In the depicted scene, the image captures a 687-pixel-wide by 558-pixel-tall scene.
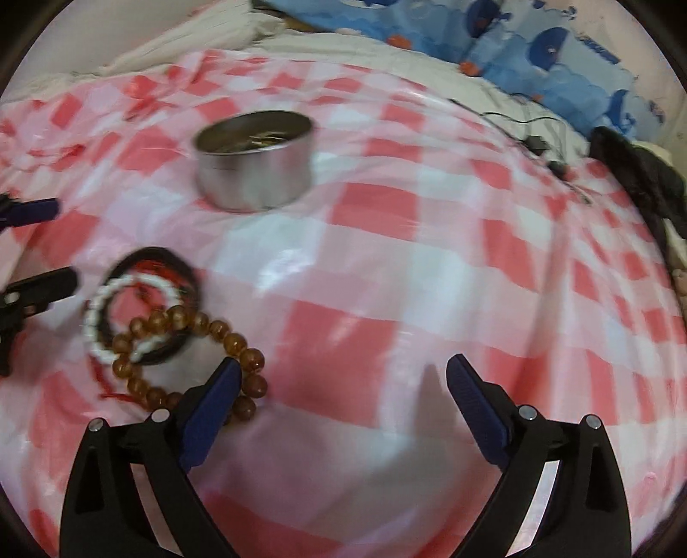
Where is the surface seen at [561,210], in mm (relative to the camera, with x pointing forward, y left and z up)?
(218, -249, 89)

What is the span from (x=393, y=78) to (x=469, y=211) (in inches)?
15.36

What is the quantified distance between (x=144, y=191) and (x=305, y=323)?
6.79 inches

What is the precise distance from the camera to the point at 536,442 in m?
0.050

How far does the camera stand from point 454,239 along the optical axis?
171 millimetres

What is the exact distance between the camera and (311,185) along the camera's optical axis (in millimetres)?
200

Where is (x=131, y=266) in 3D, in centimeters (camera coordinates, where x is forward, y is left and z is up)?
(13.1, 14.0, 1.4)

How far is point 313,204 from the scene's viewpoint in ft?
0.585

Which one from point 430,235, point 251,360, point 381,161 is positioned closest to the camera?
point 251,360

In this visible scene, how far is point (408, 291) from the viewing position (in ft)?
0.483

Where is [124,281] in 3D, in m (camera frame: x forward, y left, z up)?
(0.127, 0.142, 0.004)

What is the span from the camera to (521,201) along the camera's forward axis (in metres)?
0.217

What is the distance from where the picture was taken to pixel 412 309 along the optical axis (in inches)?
5.59

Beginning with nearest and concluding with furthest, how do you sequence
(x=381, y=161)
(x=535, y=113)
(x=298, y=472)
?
(x=298, y=472)
(x=381, y=161)
(x=535, y=113)

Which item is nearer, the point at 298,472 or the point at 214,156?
the point at 298,472

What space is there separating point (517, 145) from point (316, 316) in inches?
21.24

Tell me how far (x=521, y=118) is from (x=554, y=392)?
69.9cm

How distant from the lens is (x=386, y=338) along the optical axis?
133 millimetres

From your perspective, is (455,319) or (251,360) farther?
(455,319)

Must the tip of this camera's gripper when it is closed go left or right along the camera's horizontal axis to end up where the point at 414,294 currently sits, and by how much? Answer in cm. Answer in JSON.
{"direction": "right", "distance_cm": 3.8}

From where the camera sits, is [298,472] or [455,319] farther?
[455,319]

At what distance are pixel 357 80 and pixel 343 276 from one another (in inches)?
16.84

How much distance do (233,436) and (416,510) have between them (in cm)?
8.9

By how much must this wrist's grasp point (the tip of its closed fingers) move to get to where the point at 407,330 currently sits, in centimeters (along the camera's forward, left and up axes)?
(0.7, -3.2, 1.4)

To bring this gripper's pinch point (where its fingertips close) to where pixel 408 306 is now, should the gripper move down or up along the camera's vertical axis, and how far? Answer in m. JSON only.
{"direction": "up", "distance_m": 0.026}

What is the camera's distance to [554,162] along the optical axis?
0.408 metres

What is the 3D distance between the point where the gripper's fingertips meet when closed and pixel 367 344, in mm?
13
